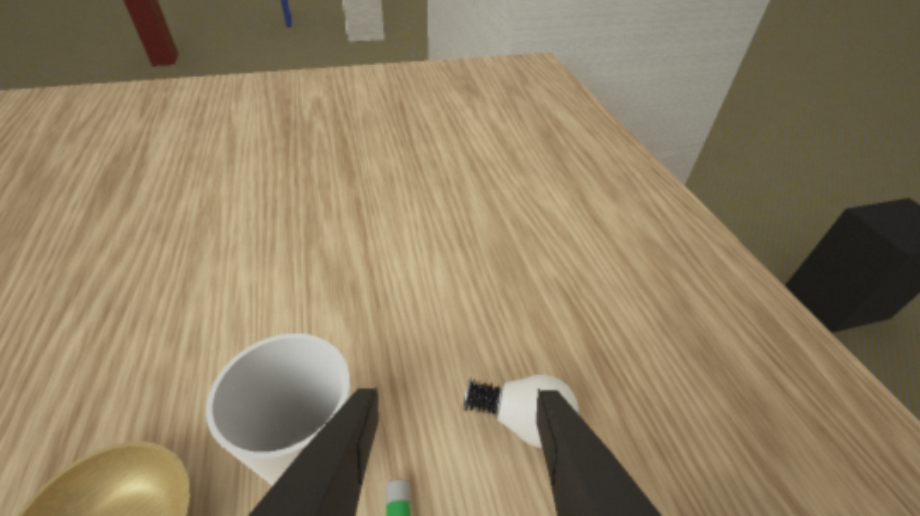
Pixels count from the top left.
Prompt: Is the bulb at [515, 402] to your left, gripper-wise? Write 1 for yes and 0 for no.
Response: 0

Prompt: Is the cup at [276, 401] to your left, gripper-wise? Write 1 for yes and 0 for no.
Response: 1

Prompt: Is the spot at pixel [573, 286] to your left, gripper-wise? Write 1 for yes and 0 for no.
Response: 0

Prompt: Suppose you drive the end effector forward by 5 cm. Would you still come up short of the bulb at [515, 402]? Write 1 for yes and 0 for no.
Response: 1

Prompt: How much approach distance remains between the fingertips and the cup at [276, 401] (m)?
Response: 0.098 m along the approach axis.

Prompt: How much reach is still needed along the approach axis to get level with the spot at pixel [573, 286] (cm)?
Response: About 25.8 cm along the axis.

